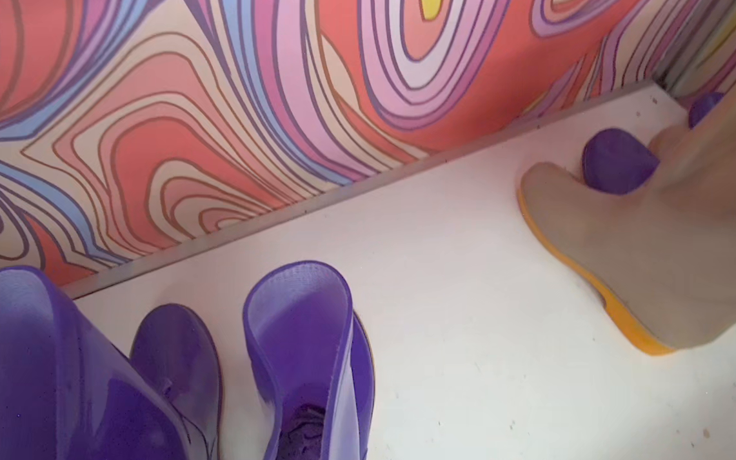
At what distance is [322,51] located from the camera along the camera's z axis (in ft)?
1.438

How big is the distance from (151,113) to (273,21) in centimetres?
13.8

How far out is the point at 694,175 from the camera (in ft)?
1.195

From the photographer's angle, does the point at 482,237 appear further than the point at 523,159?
No

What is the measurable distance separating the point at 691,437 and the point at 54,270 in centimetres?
67.6

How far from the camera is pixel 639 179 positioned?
1.705 ft

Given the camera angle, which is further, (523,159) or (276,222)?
(523,159)

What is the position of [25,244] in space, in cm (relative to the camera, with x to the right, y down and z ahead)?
(-35.4, 1.5, 42.7)

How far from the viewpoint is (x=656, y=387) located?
1.466 feet

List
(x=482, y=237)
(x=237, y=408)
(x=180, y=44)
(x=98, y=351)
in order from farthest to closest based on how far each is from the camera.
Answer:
(x=482, y=237) > (x=237, y=408) > (x=180, y=44) > (x=98, y=351)

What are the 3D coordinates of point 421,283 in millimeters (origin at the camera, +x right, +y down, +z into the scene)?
(59, 58, 495)

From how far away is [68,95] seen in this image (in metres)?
0.353

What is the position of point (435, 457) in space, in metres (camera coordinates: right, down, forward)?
(0.062, 0.198, 0.398)

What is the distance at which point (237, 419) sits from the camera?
1.321 feet

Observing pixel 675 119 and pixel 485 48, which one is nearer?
pixel 485 48

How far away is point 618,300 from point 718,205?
0.148 m

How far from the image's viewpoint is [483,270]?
0.508 meters

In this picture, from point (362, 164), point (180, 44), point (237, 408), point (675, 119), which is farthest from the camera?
point (675, 119)

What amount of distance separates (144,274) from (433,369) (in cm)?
33.6

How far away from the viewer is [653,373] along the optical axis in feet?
1.491

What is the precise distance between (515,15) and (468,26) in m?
0.064

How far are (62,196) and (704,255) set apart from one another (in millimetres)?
579

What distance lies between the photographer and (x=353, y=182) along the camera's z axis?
1.938 feet
